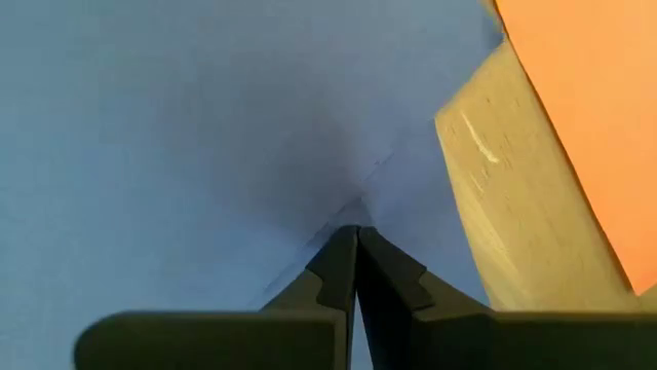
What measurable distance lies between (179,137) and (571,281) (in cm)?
13.1

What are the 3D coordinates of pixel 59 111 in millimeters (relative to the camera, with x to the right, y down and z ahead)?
(-67, -19, 83)

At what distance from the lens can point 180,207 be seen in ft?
0.301

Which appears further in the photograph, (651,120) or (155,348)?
(651,120)

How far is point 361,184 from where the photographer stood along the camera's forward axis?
0.320 feet

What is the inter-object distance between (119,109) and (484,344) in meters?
0.093

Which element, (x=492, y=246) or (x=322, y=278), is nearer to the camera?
(x=322, y=278)

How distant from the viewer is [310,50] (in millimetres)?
89

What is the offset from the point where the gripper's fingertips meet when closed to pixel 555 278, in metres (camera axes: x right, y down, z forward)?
(0.066, 0.012, 0.001)

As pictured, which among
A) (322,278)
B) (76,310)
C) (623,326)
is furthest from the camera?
(76,310)

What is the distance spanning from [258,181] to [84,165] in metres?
0.045

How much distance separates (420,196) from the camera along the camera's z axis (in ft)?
0.329

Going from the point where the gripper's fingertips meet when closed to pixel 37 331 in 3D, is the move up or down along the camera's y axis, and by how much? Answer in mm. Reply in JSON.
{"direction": "down", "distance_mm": 21}

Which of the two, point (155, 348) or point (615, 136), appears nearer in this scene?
point (155, 348)

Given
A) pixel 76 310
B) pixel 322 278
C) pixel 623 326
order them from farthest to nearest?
pixel 76 310, pixel 322 278, pixel 623 326

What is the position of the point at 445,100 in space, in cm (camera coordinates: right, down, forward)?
(3.4, -2.5, 9.6)

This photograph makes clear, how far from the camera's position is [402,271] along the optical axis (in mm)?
71

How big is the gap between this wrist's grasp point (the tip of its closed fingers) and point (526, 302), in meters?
0.060

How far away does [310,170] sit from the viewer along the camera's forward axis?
0.311ft

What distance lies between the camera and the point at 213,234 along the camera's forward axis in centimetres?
9.4

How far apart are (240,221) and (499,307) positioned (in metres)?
0.089

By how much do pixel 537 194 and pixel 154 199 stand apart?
0.374 feet

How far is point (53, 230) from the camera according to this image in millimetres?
88

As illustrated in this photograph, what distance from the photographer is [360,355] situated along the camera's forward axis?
0.354 feet

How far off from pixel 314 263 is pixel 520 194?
7.1 centimetres

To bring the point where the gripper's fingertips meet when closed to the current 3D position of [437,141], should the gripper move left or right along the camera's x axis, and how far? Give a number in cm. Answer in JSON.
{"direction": "right", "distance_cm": 2.2}

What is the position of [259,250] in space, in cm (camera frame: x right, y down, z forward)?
(-1.9, 1.8, 9.7)
